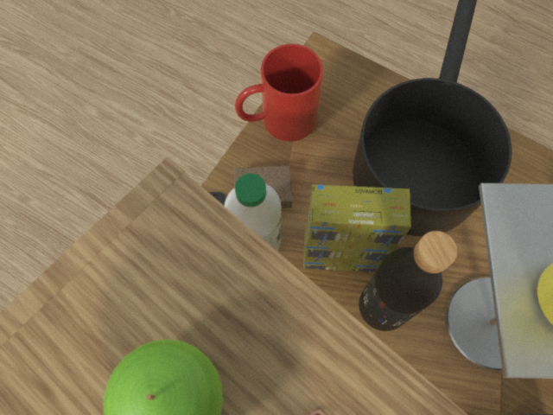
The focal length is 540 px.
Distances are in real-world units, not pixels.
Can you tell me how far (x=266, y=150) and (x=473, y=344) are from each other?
1.137ft

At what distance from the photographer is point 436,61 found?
1.551 metres

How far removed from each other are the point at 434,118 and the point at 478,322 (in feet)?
0.870

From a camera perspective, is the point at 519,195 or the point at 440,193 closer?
the point at 519,195

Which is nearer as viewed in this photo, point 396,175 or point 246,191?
point 246,191

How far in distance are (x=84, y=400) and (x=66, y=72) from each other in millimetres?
1395

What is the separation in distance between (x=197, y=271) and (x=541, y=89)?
4.762 ft

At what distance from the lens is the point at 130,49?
1569 mm

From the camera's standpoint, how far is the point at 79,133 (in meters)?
1.470

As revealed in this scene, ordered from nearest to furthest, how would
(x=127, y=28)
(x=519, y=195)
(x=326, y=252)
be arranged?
(x=519, y=195) < (x=326, y=252) < (x=127, y=28)

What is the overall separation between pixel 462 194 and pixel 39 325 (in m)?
0.522

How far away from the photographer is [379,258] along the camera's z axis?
59.5cm

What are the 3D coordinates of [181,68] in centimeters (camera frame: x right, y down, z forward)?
(-27.2, -39.8, 154.5)

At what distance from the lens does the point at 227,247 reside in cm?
37.1

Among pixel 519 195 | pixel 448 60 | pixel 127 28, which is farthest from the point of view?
pixel 127 28

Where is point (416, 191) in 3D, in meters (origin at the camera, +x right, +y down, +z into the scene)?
(0.179, -0.020, 0.686)

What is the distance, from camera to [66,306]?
0.356m

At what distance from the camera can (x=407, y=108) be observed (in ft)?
2.275

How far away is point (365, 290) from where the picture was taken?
0.596m

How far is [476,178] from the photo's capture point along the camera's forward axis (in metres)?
0.692

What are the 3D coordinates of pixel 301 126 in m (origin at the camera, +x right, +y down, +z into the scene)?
(0.031, -0.103, 0.685)

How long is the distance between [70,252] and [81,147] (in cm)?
116.7

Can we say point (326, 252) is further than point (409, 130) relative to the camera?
No
